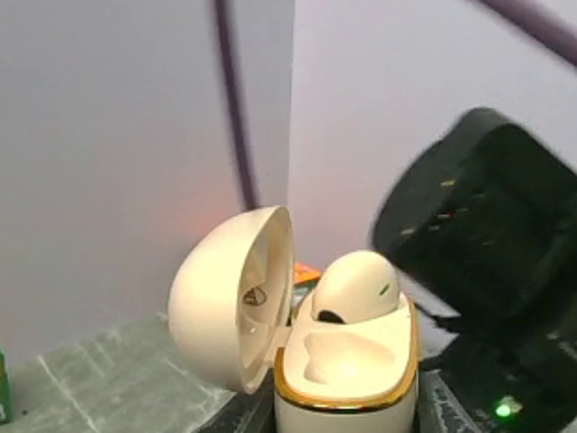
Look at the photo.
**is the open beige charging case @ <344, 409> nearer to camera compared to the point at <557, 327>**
yep

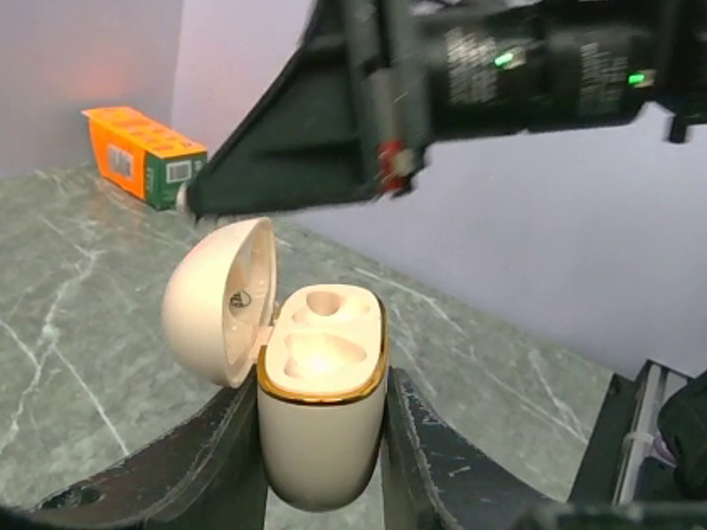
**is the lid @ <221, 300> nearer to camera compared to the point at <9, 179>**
yep

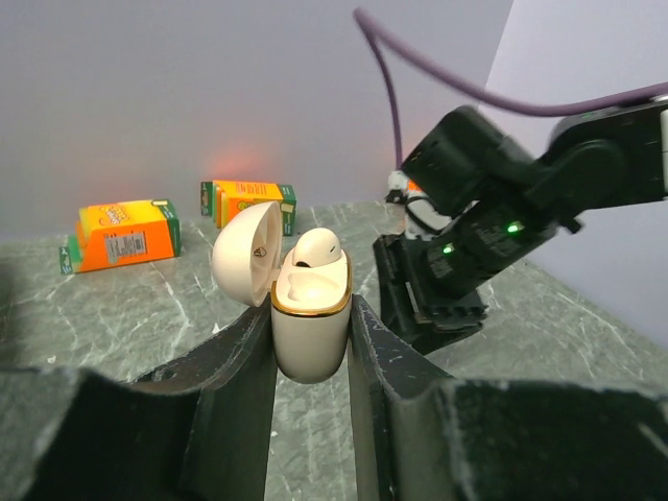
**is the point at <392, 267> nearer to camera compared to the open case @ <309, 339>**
nope

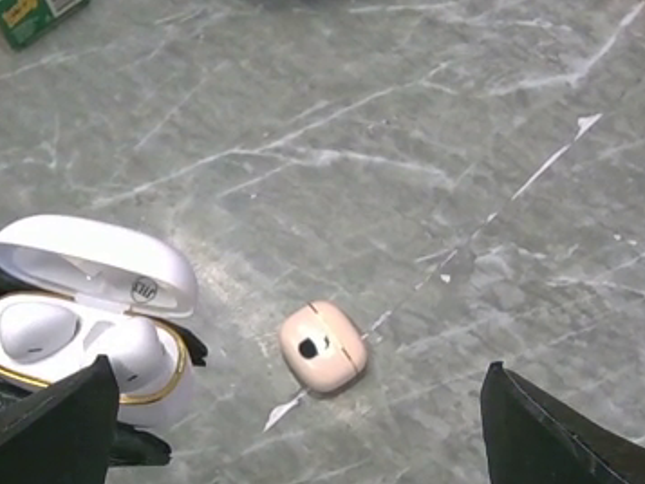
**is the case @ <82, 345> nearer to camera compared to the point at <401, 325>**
yep

